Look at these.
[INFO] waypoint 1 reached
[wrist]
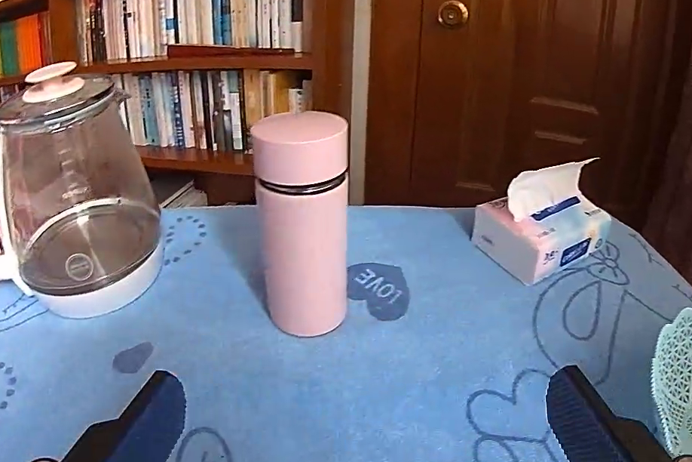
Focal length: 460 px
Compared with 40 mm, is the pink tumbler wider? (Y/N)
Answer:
Y
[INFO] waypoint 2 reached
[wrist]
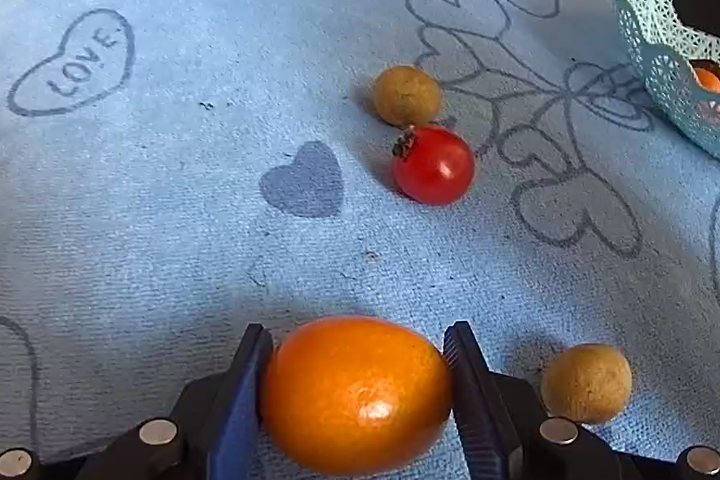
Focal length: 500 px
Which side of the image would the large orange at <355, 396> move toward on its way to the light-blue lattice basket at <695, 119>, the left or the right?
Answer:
right
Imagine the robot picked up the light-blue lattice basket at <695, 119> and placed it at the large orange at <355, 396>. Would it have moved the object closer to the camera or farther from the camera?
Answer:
closer
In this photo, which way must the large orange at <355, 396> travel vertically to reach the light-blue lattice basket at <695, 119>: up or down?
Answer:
up
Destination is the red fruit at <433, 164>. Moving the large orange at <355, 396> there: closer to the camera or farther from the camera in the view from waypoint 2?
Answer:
farther
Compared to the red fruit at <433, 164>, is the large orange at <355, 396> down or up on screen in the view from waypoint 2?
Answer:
down
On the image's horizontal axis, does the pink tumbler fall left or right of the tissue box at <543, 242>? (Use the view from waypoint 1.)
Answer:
left
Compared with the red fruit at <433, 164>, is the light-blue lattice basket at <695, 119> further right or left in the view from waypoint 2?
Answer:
right
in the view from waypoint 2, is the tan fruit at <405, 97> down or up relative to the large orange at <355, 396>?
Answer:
up
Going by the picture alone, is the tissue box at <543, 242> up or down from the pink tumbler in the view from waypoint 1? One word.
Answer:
down
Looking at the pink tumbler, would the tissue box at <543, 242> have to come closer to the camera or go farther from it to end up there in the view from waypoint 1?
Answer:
closer
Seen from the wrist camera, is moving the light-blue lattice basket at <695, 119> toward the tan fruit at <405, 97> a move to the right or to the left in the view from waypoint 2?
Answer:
left
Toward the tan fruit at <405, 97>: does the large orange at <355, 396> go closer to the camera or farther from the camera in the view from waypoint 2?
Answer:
farther
